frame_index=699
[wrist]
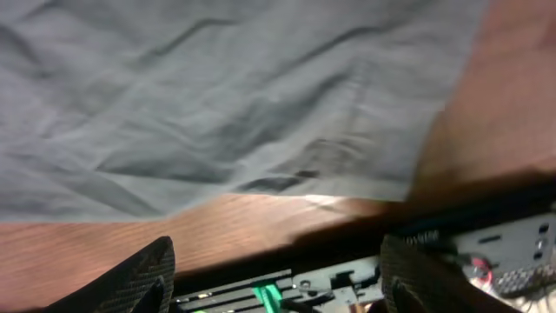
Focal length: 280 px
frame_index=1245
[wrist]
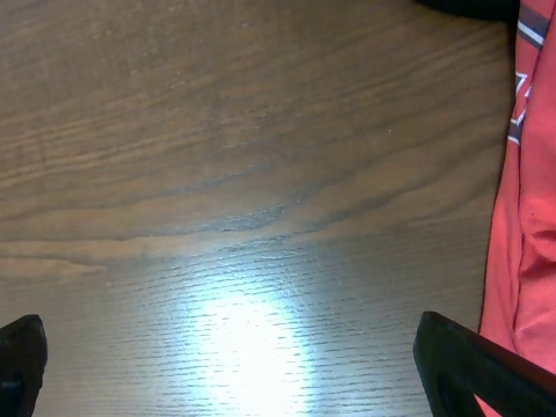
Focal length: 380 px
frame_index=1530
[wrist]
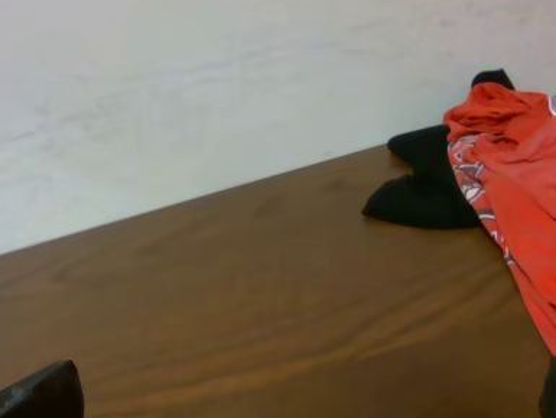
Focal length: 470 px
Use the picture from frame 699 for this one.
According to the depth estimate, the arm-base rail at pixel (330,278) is 23.5 cm from the camera.
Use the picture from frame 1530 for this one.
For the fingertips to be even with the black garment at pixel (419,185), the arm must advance 38.0 cm.
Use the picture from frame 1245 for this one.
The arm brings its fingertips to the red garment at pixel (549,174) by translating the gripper 17.3 cm to the right, 0.4 cm up and 11.9 cm forward.
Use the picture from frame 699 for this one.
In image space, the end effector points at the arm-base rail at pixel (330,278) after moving down.
